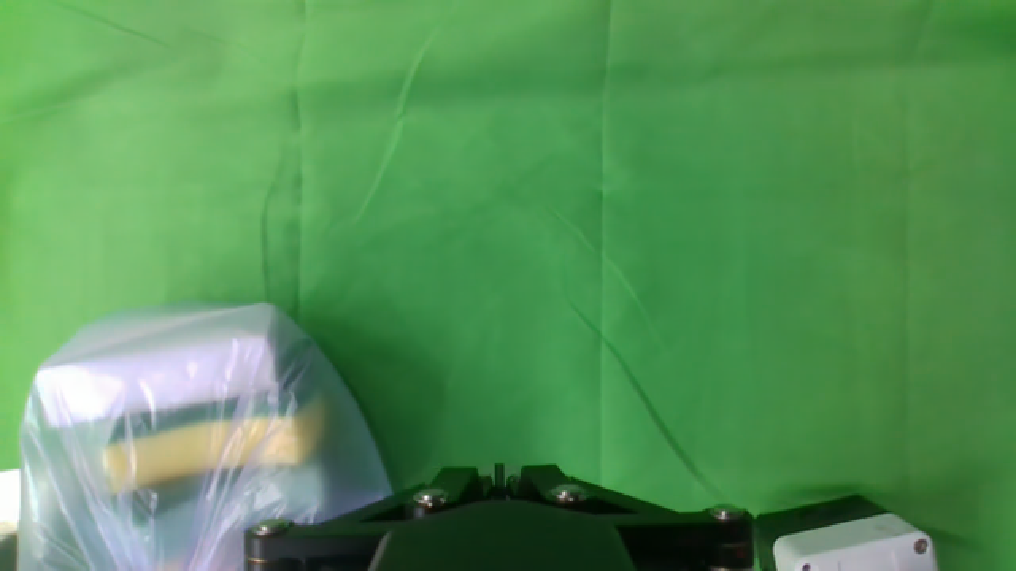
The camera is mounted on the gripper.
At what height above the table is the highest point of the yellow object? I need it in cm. 11.1
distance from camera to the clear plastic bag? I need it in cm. 31.7
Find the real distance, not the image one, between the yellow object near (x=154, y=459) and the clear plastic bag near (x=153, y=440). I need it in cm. 0.8
